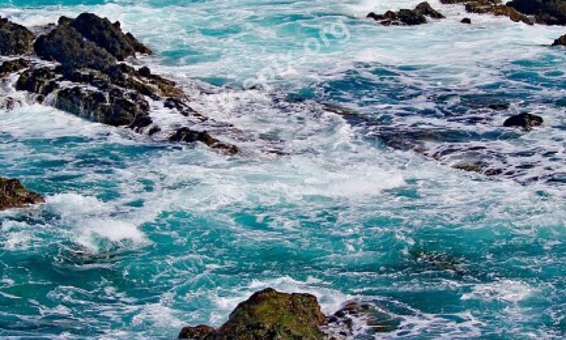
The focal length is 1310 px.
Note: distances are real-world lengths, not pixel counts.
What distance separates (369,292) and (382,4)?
21962 mm

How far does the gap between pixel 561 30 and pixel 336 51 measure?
763 cm

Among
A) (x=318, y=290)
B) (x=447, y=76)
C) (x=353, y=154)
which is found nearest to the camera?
(x=318, y=290)

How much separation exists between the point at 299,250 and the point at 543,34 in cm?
1790

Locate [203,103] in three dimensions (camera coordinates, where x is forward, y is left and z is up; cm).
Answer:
(3720, 227, 188)

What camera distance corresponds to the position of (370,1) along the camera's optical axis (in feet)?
152

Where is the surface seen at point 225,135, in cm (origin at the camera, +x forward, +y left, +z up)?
(3450, 152, 91)

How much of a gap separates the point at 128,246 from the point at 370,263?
5.33 m

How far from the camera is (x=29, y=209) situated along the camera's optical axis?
3016cm

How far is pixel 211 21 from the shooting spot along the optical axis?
4523cm

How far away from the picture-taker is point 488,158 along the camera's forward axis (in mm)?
32109

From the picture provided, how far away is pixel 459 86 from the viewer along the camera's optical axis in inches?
1486

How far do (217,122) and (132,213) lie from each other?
21.4 ft

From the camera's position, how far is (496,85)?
37718 millimetres

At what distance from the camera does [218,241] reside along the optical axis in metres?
28.4

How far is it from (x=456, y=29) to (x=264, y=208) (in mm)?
15654

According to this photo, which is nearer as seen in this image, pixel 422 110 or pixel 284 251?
pixel 284 251

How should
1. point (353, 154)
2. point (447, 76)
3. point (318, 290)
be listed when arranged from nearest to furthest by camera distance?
point (318, 290) → point (353, 154) → point (447, 76)

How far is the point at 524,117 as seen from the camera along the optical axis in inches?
1339

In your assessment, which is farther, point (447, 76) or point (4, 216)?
point (447, 76)

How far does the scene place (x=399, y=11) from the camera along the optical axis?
1738 inches

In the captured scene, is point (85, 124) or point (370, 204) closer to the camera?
point (370, 204)

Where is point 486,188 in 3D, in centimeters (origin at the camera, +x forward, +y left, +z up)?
(3030, -473, -44)
